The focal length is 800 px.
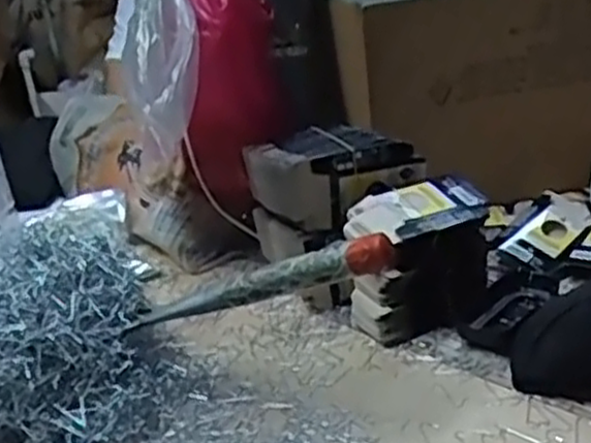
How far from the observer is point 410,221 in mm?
681

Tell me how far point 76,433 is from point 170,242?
325 mm

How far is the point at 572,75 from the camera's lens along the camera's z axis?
0.874 m

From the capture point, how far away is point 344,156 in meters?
0.725

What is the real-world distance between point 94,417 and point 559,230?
0.481 meters

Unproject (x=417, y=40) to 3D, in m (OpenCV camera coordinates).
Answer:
(0.126, -0.185, 0.822)

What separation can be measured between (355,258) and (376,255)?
0.016 meters

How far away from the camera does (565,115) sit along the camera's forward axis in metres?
0.914

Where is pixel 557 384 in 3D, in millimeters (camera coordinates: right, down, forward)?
(196, 122, 584)

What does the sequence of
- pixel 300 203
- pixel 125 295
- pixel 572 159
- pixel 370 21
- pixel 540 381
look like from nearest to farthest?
pixel 540 381, pixel 125 295, pixel 300 203, pixel 370 21, pixel 572 159

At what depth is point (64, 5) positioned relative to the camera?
2.746m

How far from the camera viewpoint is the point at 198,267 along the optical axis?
880mm

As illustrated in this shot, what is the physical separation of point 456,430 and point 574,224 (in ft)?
1.051

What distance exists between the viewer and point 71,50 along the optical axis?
2751mm

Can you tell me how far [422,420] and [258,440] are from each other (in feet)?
0.401

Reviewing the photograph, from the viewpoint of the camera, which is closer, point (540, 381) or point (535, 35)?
point (540, 381)

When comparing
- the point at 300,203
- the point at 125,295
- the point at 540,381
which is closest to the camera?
the point at 540,381

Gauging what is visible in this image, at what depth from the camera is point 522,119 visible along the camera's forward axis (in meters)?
0.884

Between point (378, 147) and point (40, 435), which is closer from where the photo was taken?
point (40, 435)

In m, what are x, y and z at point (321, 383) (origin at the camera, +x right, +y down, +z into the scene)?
(0.022, 0.133, 0.648)

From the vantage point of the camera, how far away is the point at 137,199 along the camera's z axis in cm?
94.2

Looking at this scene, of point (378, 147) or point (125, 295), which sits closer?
point (125, 295)

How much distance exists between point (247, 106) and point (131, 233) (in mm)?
232
